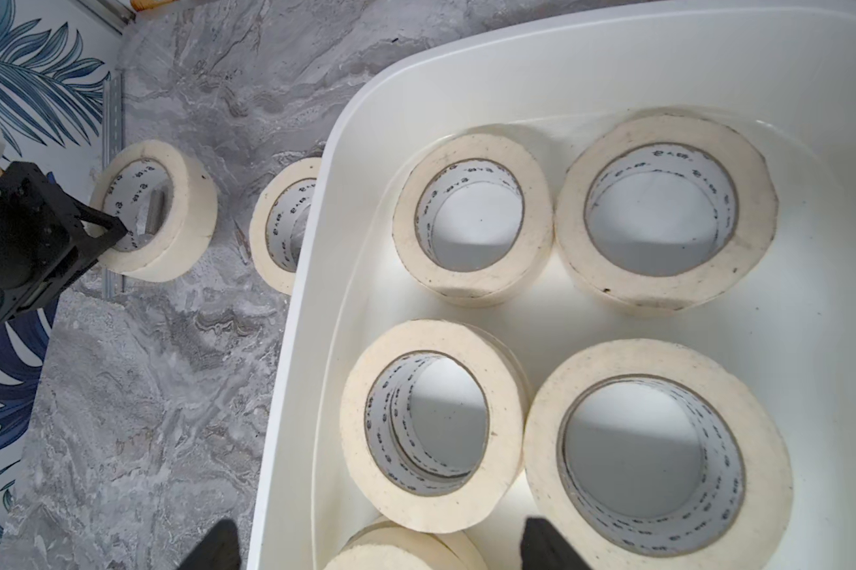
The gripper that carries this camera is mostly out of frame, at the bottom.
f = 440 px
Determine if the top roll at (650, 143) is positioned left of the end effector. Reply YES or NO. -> NO.
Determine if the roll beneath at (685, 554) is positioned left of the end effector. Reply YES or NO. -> NO.
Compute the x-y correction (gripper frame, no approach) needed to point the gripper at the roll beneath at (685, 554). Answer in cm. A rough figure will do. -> 14 cm right, 11 cm down.
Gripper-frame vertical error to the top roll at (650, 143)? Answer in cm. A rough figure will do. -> 4 cm up.
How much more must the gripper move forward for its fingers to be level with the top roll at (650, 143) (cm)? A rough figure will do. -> 23 cm.
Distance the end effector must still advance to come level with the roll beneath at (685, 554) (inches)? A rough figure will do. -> 3 in.
